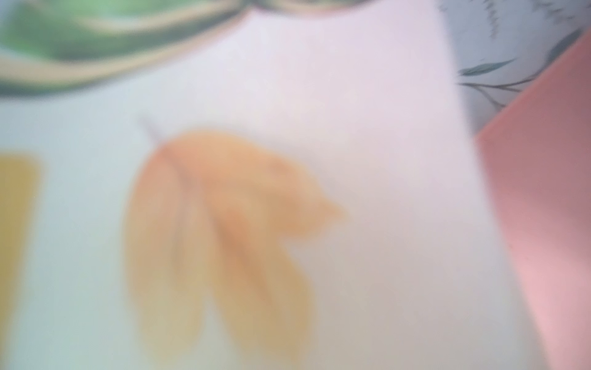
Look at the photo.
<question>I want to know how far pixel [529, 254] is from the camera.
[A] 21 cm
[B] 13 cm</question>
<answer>B</answer>
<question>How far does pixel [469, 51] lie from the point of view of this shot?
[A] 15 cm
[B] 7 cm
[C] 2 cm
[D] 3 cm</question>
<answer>A</answer>
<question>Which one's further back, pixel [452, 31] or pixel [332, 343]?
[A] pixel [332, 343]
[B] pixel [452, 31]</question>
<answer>B</answer>
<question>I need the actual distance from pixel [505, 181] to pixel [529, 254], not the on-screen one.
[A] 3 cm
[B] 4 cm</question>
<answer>B</answer>
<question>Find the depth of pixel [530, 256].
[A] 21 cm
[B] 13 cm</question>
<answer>B</answer>
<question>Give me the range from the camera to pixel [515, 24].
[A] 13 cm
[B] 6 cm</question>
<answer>A</answer>
